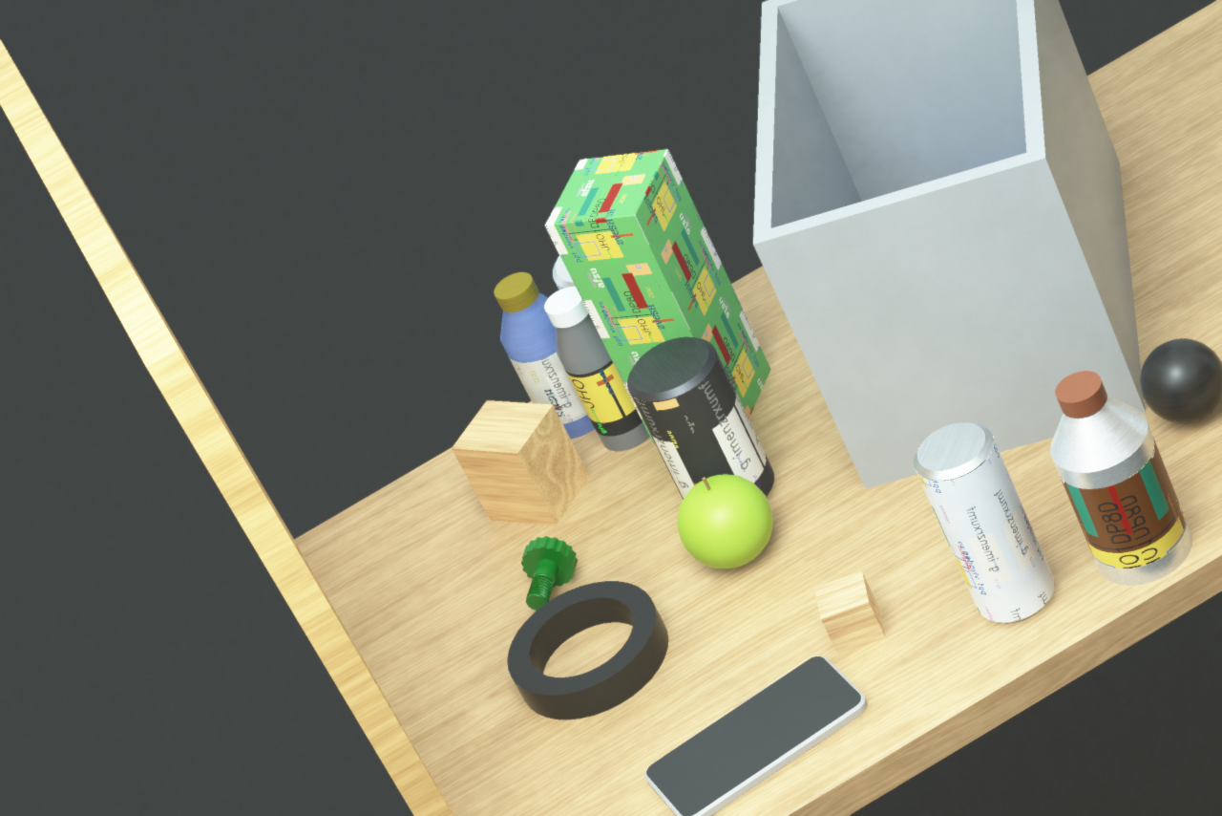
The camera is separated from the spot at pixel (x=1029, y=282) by 2.36 m.
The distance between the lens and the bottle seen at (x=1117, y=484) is 2.24 m.
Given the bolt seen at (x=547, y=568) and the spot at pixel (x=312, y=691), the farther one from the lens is the spot at pixel (x=312, y=691).
